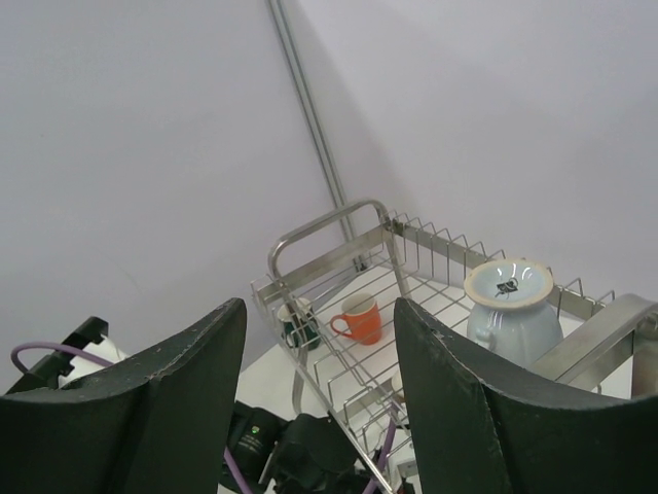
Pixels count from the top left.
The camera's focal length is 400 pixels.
to bring the rack at pixel (615,331) to the orange mug, closer to camera or farther from camera? Answer in JSON. -> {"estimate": "farther"}
The orange mug is fixed in place; which horizontal direction should the rack at pixel (615,331) be shifted to reach it? Answer in JSON. -> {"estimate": "left"}
Is the orange mug thinner than 4 cm across? Answer in JSON. -> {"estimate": false}
